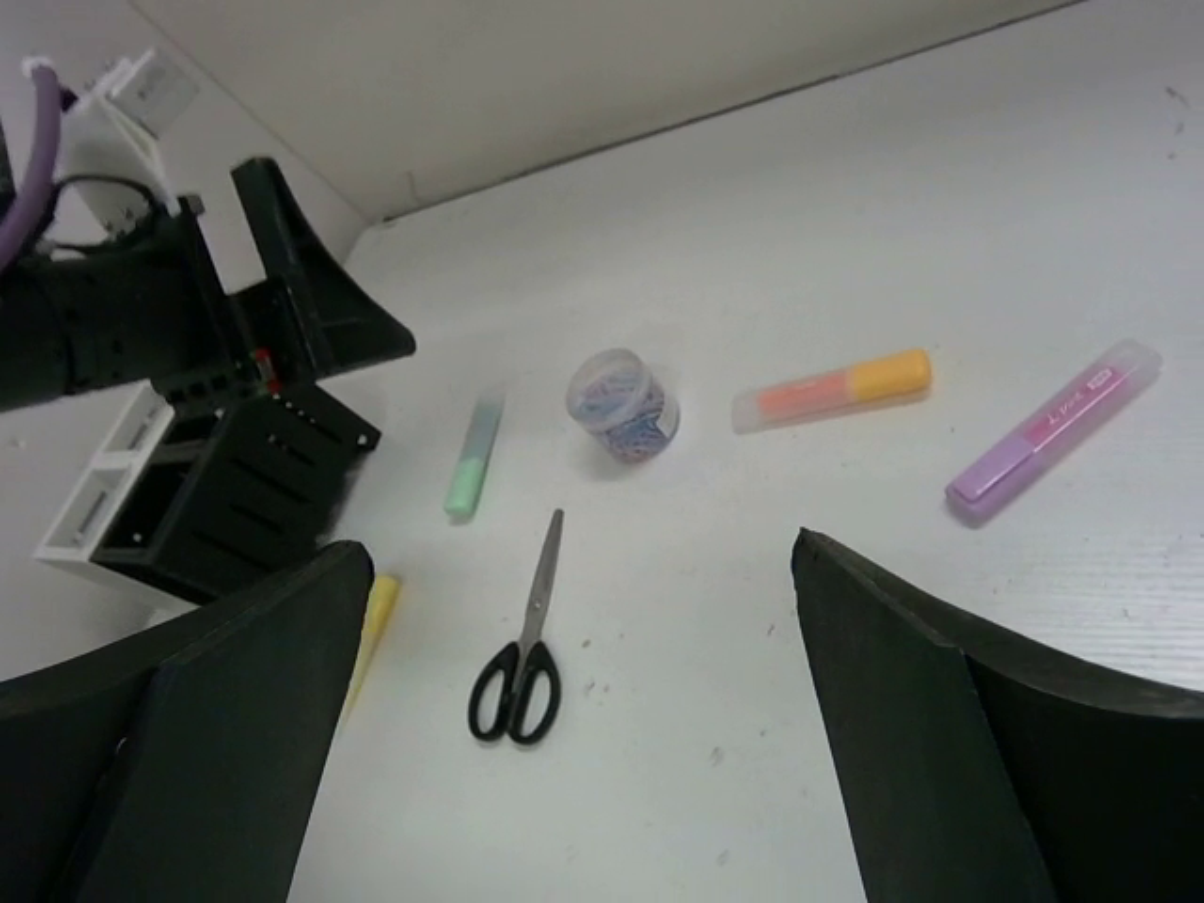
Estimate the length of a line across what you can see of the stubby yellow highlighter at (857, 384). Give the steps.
Real span ≈ 12.0 cm
Opposite edges: (732, 414), (930, 368)
Span in the image = √((930 − 732)² + (414 − 368)²) = 203 px
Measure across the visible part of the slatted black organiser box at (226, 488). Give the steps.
Real span ≈ 15.1 cm
Opposite edges: (157, 446), (316, 542)
Span in the image = √((316 − 157)² + (542 − 446)²) = 186 px
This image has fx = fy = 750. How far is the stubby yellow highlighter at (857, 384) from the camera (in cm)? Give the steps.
Depth = focal length × real span ÷ span in the image = 750 × 12.0 ÷ 203 = 44.3 cm
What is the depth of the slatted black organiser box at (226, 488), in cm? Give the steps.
Depth = focal length × real span ÷ span in the image = 750 × 15.1 ÷ 186 = 60.9 cm
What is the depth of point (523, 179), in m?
0.801
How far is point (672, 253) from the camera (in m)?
0.600
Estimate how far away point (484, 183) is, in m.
0.876
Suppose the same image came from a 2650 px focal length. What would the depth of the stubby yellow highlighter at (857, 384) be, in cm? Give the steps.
Depth = focal length × real span ÷ span in the image = 2650 × 12.0 ÷ 203 = 156.7 cm
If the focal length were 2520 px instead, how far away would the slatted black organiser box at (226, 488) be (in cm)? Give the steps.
Depth = focal length × real span ÷ span in the image = 2520 × 15.1 ÷ 186 = 204.6 cm
